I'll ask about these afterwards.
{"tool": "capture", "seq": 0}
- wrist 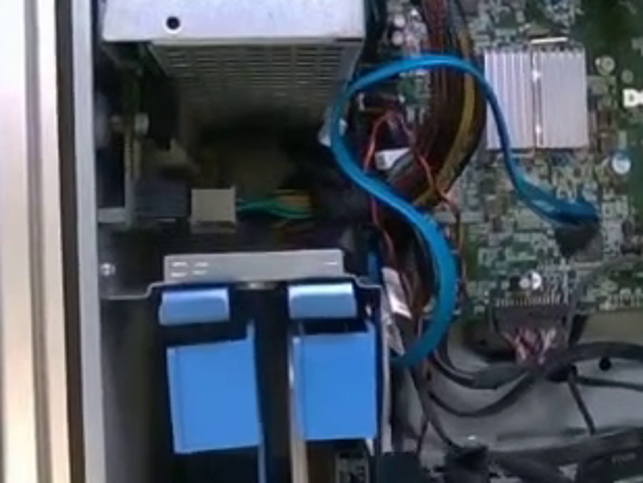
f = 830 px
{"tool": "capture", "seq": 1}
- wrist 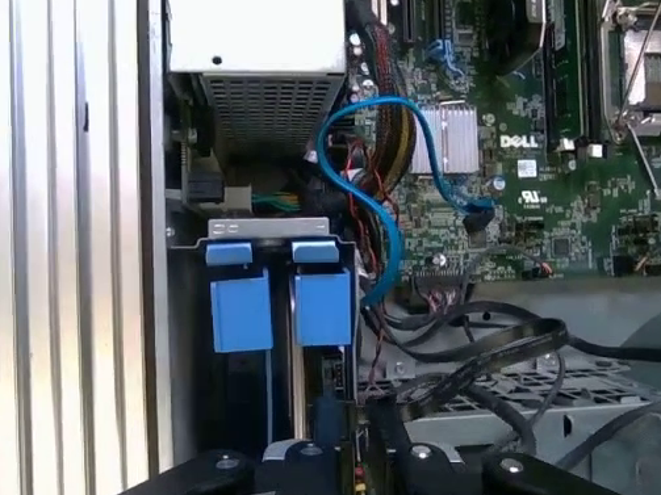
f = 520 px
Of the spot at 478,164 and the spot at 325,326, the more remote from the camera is the spot at 478,164.
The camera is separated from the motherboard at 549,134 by 34.8 cm.
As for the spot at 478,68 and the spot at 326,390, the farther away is the spot at 478,68.
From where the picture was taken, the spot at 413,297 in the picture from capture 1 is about 33.7 cm away.
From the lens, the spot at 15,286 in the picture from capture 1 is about 31.8 cm away.
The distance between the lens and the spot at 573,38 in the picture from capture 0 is 34.6 cm.
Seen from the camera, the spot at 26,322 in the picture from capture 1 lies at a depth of 31.8 cm.
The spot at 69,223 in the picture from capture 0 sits 19.4 cm from the camera.
